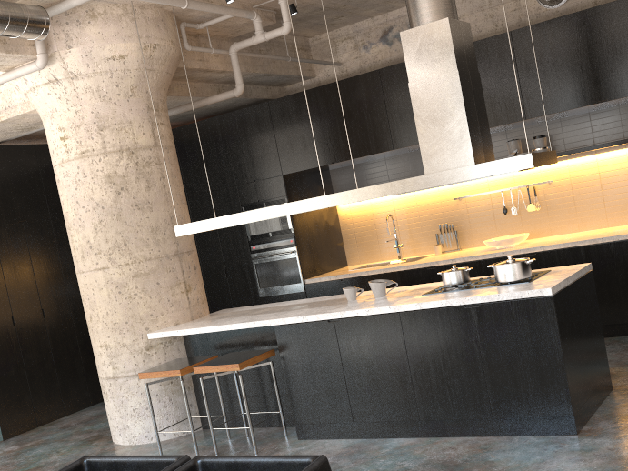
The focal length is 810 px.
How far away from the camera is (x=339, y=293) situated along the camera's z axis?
355 inches

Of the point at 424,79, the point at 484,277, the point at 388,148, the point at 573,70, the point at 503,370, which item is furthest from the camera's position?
the point at 388,148

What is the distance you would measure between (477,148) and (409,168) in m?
4.03

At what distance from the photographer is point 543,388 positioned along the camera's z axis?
16.4 ft

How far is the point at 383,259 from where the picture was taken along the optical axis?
387 inches

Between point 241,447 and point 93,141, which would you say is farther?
point 93,141

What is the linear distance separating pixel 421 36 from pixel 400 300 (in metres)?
1.83

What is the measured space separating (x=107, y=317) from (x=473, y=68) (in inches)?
146

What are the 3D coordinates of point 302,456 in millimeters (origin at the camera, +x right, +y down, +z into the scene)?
(-47, 879, 3181)

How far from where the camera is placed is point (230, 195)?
31.8 ft

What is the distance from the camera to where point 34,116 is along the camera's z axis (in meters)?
7.57

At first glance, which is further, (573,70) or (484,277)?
(573,70)

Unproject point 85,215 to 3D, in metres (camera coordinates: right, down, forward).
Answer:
(-1.93, -0.16, 6.99)

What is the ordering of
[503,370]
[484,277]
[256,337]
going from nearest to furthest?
[503,370] < [484,277] < [256,337]

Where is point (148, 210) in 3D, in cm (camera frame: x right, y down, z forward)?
(-141, -21, 702)

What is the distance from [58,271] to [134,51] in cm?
335

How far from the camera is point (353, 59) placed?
383 inches

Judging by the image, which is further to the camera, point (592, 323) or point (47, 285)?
point (47, 285)

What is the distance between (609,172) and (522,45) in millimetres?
1715

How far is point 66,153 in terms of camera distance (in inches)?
276

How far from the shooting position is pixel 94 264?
7.02 meters

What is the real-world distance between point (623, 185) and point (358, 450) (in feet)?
14.4

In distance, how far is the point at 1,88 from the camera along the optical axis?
7.42 m
